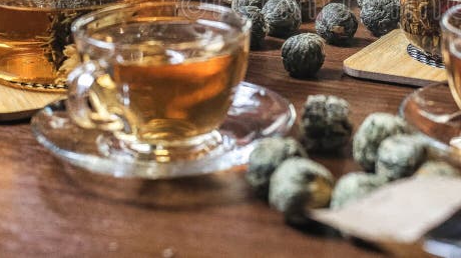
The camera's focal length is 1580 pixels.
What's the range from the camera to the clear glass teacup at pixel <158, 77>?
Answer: Approx. 78.8 cm.
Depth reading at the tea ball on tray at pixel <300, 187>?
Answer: Approx. 74.6 cm.
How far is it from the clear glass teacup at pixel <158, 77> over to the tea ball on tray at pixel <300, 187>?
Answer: Approx. 9.7 cm.
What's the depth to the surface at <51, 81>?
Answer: Approx. 90.8 cm.
